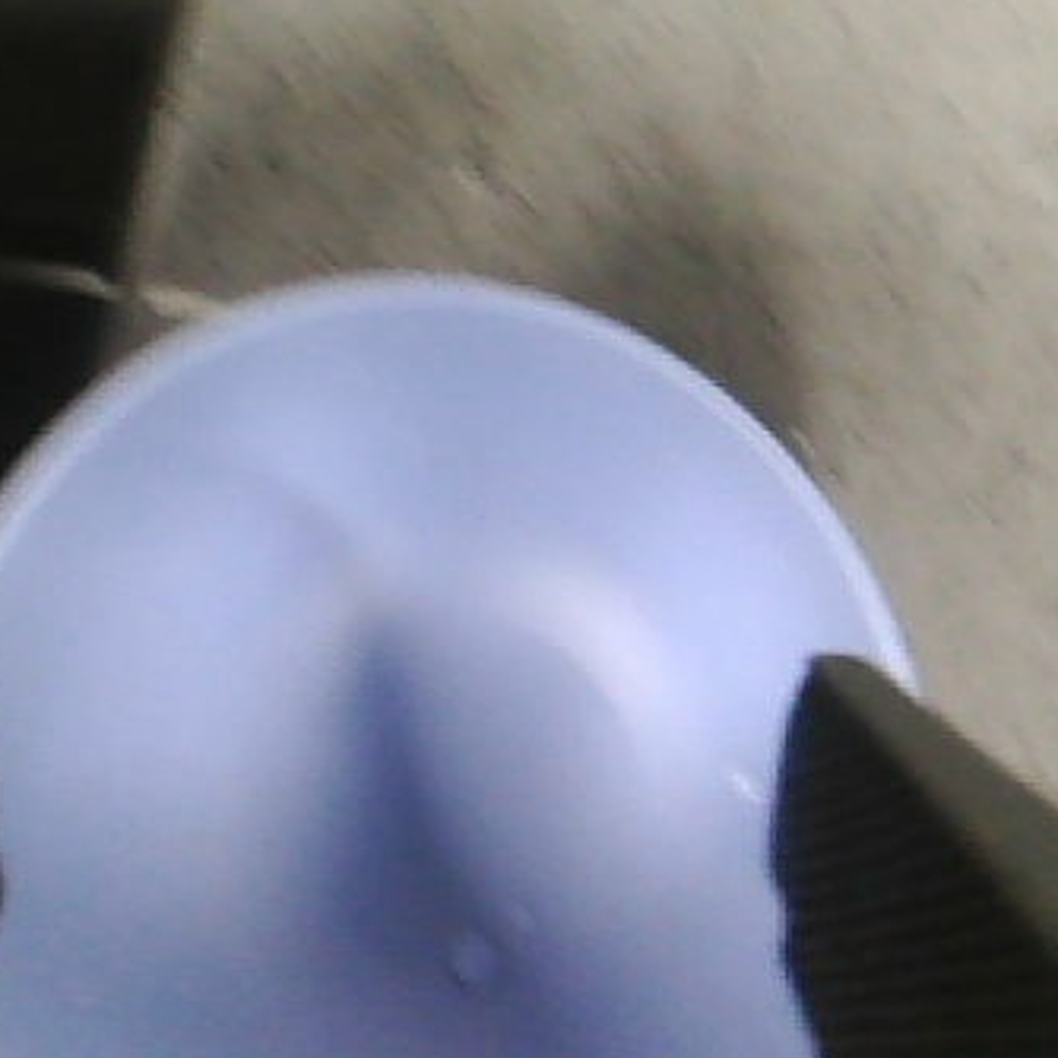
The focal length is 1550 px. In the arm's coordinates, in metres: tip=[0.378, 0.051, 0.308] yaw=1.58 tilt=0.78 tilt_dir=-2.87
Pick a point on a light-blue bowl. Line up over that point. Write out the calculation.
Light-blue bowl: pixel (388, 631)
Where the gripper would land: (645, 896)
Offset right in the image ≈ -0.043 m
Offset up in the image ≈ 0.047 m
Image right, in the arm's axes = (cos(yaw), sin(yaw)) = (cos(1.58), sin(1.58)) = (-0.009, 1.000)
Image up, in the arm's axes = (-sin(yaw), cos(yaw)) = (-1.000, -0.009)
Move = offset right × image right + offset up × image up = -0.043 × (-0.009, 1.000) + 0.047 × (-1.000, -0.009) = (-0.047, -0.043) m
Target = tip + move = (0.378, 0.051) + (-0.047, -0.043) = (0.331, 0.008) m
Length of the move = √((-0.047)² + (-0.043)²) = 0.064 m
Lined up to begin with (within 0.02 m)? 0.064 ≥ 0.02, so no
